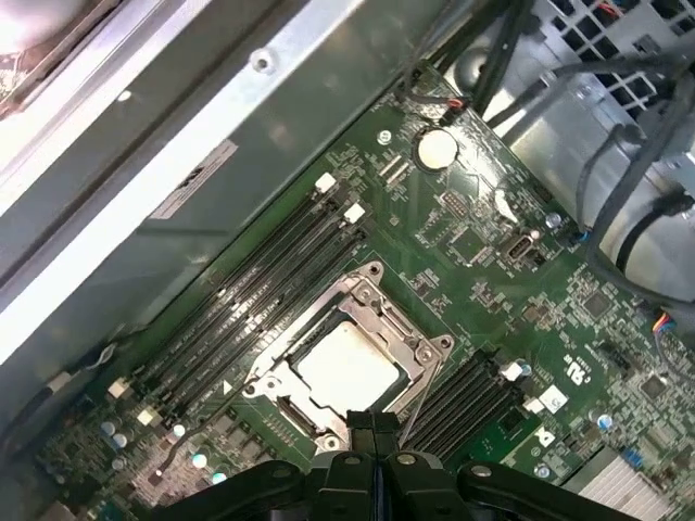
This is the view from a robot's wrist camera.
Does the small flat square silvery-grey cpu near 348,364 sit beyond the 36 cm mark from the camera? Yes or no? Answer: no
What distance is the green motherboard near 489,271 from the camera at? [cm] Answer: 23.6 cm
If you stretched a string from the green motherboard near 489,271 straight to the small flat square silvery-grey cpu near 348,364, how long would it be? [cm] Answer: 9.2 cm
